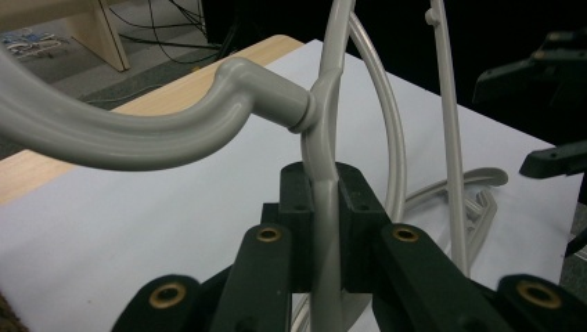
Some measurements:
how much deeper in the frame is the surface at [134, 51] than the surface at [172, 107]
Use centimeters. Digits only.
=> 128
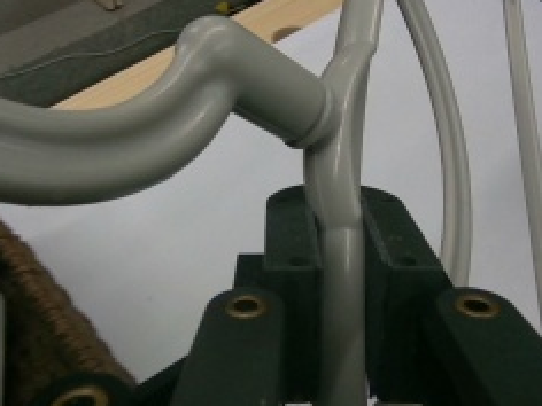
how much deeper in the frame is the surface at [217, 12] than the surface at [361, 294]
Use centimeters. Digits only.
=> 166
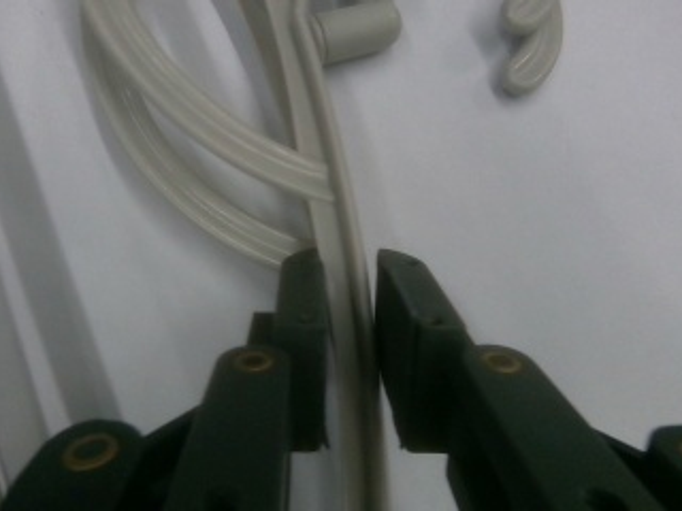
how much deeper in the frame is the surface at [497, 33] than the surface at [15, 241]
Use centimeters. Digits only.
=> 4
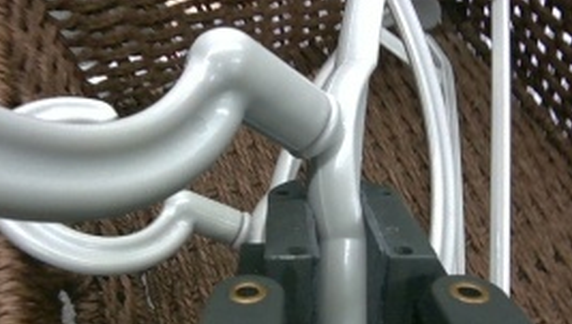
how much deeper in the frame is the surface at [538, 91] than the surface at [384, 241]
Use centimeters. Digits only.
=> 19
